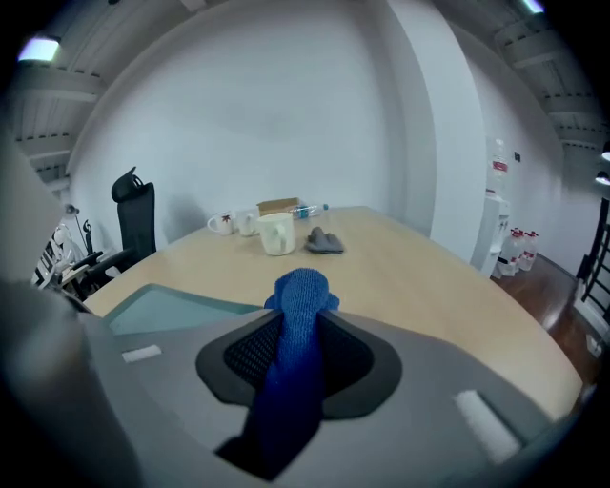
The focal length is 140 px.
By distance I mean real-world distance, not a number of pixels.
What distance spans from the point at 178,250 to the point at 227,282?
390 mm

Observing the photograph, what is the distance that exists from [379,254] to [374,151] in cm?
76.4

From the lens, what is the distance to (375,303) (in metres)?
0.173

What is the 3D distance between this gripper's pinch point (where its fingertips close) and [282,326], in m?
0.018

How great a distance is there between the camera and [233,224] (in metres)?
0.573

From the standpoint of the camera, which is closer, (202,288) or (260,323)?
(260,323)

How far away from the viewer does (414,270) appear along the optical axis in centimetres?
22.2

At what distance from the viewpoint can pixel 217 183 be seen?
83.0 cm

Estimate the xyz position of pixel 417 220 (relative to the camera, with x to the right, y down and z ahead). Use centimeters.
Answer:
(70.5, -11.1, 74.0)

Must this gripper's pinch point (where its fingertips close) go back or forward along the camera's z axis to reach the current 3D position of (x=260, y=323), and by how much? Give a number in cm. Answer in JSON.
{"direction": "back", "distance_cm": 3.1}

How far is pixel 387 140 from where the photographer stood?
703 mm

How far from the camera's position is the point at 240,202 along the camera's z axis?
34.26 inches

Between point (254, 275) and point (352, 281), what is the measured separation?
0.598ft

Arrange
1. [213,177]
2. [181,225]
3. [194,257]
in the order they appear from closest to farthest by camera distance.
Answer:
[194,257] < [213,177] < [181,225]

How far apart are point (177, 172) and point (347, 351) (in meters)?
1.309

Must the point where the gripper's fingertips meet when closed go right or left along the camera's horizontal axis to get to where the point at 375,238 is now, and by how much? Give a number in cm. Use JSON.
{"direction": "right", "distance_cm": 20.4}

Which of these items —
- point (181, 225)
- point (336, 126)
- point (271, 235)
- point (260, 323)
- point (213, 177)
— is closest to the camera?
point (260, 323)

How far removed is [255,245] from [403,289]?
0.376 meters

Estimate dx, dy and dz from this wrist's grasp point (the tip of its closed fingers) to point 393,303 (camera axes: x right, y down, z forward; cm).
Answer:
(13.0, 3.5, 6.1)

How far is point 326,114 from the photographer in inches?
26.49

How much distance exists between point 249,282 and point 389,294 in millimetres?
234

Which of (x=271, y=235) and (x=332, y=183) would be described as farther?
(x=332, y=183)

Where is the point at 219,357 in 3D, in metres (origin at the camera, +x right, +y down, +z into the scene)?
(-0.033, 0.047, 0.042)

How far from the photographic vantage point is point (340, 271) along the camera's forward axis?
0.837 ft

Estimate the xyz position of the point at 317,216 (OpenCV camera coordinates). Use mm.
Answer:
(70, -103, 661)

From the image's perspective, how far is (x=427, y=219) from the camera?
66.1cm

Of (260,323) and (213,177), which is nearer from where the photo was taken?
(260,323)
